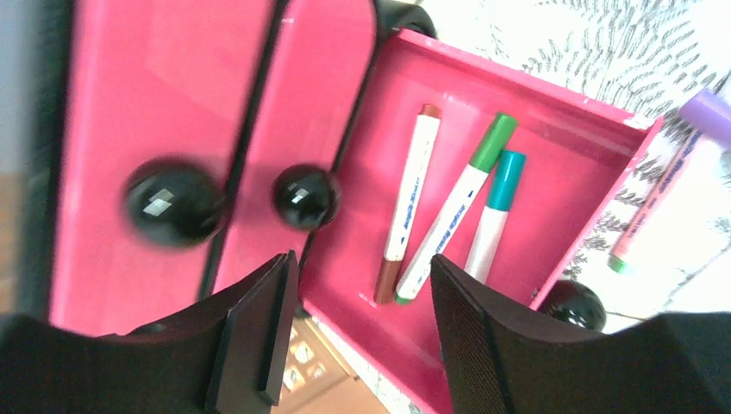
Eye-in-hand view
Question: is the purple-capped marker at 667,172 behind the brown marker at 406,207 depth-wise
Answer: No.

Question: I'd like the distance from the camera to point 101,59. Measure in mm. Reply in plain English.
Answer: Maybe 97mm.

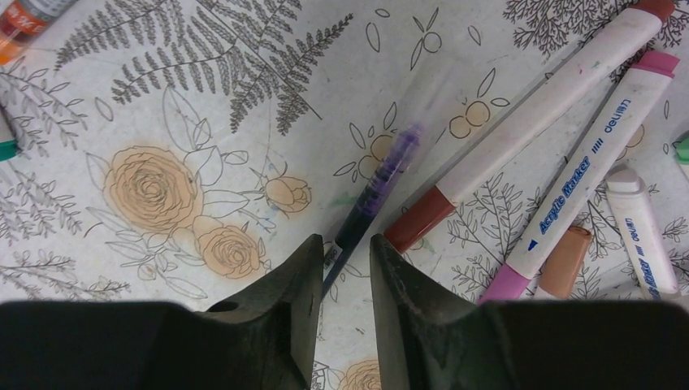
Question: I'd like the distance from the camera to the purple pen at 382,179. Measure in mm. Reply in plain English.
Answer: Maybe 137mm.

